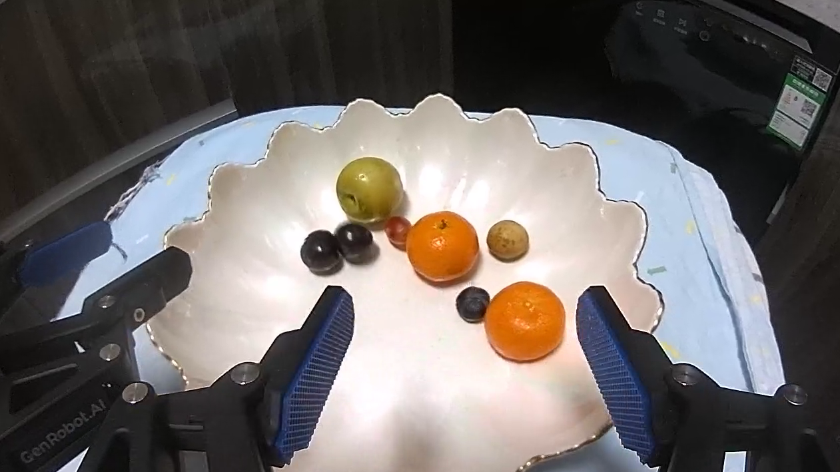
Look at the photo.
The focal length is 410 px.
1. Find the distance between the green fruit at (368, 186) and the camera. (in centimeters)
27.4 cm
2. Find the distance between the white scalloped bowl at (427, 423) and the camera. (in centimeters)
18.7 cm
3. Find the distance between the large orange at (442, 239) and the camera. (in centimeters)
24.5 cm
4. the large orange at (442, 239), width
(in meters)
0.045 m
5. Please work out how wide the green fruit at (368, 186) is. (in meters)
0.047 m
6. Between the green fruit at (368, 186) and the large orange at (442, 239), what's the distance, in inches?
2.7 in
